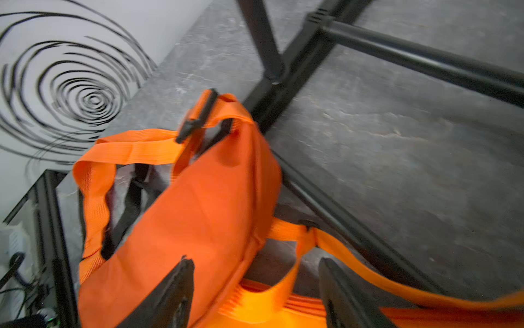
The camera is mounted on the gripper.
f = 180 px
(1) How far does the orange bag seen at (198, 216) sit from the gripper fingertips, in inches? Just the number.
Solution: 2.8
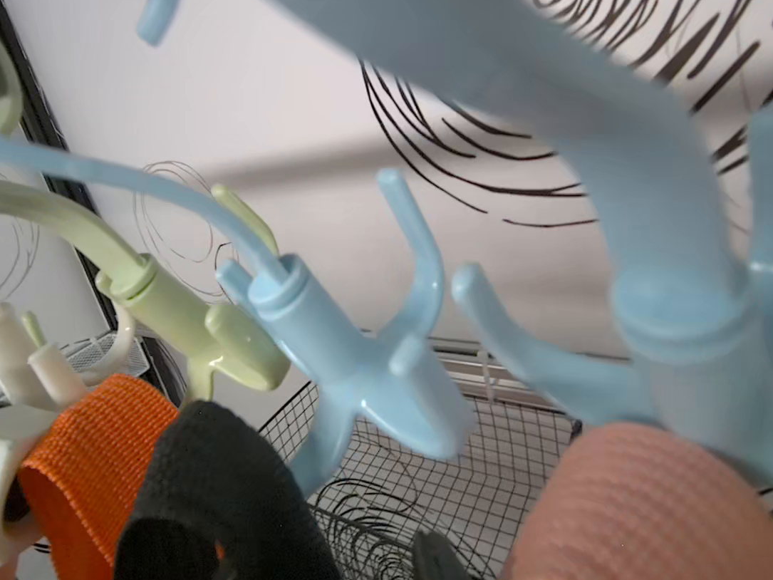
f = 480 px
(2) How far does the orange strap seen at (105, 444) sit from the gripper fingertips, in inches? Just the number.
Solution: 3.2
